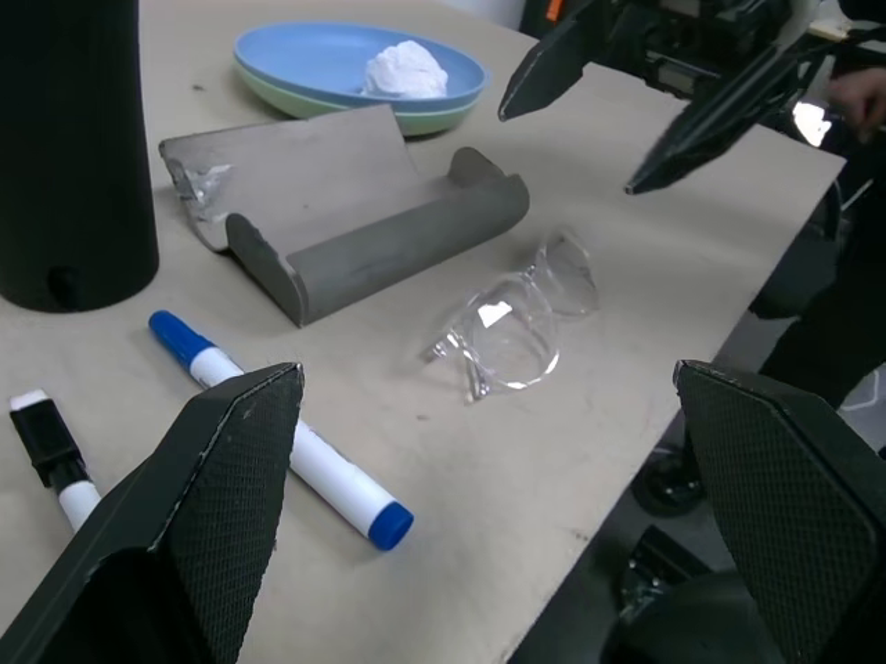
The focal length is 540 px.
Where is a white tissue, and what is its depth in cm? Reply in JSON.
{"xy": [404, 72], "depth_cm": 38.1}
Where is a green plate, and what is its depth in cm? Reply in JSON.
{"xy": [294, 104], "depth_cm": 32.2}
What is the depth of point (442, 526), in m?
0.148
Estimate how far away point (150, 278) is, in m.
0.197
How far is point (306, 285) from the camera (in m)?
0.187
